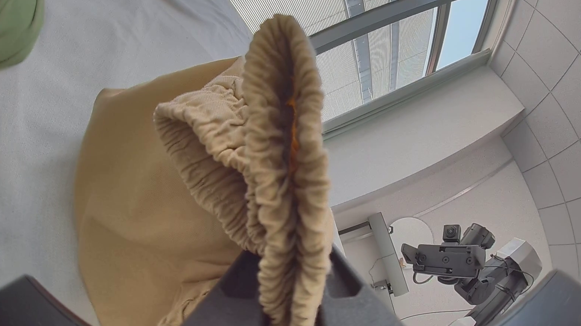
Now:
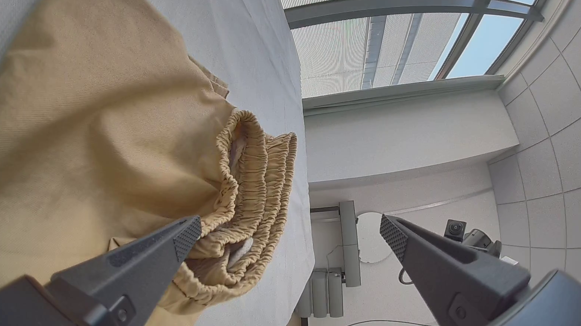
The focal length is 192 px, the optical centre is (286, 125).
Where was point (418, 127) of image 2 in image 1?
[425, 124]
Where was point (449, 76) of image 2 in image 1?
[439, 66]
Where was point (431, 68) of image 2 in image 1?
[423, 61]
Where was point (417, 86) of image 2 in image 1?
[414, 85]
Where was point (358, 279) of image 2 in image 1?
[404, 286]
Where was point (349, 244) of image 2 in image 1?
[388, 254]
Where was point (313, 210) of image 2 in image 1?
[343, 231]
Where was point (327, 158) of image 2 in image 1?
[346, 177]
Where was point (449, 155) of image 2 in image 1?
[462, 142]
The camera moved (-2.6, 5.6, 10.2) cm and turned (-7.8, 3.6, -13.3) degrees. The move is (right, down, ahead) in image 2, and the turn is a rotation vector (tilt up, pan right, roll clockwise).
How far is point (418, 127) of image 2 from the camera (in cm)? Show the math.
Match in image 1: (425, 124)
Lens distortion: too large to triangulate
Depth ≈ 183.7 cm
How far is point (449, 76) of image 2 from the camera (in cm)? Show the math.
Match in image 1: (439, 66)
Lens distortion: too large to triangulate
Depth ≈ 182.2 cm
